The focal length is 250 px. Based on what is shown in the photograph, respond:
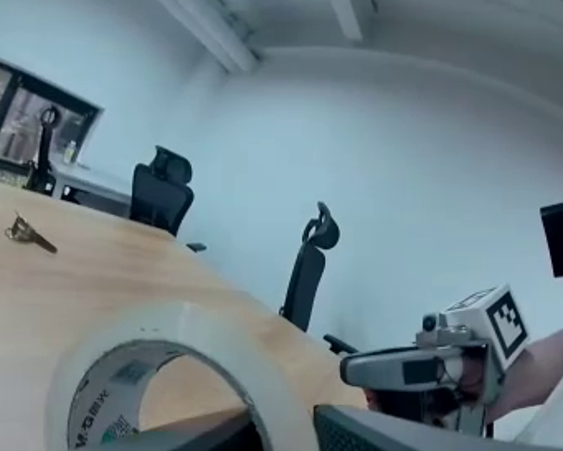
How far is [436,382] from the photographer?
0.161 m

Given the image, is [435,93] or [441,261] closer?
[441,261]

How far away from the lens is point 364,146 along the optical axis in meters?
1.650

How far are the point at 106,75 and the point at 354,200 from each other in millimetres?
2647

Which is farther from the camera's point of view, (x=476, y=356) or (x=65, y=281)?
(x=65, y=281)

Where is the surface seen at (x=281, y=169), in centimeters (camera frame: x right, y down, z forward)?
(0.0, -42.7, 190.8)

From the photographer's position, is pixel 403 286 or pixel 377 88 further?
pixel 377 88

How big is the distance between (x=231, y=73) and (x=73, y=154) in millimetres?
1899

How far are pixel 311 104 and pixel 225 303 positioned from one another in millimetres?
1788

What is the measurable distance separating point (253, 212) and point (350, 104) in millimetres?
1081

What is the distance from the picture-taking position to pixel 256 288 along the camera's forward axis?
1724mm

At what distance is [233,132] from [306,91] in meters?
0.729

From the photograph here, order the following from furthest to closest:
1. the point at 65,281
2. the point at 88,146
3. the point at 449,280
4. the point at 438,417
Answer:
the point at 88,146
the point at 449,280
the point at 65,281
the point at 438,417

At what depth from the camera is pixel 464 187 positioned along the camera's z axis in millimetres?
1288

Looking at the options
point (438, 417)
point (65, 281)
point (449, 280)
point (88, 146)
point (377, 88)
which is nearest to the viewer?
point (438, 417)

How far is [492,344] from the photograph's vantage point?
0.159 m

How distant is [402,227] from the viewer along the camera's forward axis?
1.395m

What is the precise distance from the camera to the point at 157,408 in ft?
0.715

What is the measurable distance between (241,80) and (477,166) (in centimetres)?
223.7

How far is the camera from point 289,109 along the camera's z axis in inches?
80.33

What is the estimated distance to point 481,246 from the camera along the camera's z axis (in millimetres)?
1161

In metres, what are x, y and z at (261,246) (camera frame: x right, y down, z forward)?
(-0.143, 0.153, 1.802)

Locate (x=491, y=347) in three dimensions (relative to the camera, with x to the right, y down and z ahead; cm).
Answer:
(18.2, 9.6, 15.8)
